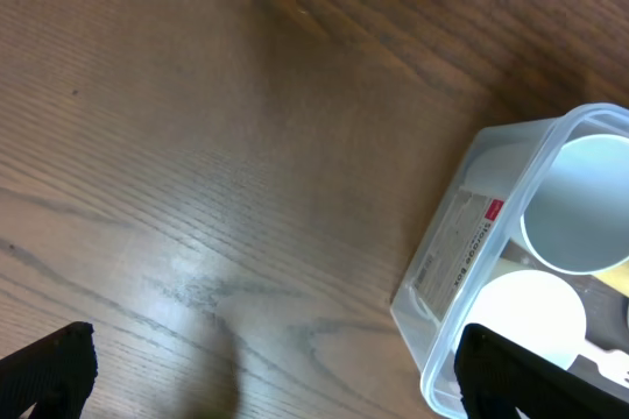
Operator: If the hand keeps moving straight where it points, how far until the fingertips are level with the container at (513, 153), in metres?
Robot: 0.141 m.
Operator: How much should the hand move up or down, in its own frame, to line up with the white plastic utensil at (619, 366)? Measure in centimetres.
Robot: Down by 18.0 cm.
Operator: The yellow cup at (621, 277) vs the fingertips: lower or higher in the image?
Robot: Higher.
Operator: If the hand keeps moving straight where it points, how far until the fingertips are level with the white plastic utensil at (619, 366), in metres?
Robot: 0.152 m.
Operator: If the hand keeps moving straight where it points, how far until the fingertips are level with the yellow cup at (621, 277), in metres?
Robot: 0.112 m.
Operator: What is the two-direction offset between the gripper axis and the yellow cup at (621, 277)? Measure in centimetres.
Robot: Right by 20.9 cm; down by 6.2 cm.
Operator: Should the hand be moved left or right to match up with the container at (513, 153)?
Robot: Right.
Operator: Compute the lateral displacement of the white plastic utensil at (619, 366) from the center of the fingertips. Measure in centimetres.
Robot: Right by 28.9 cm.
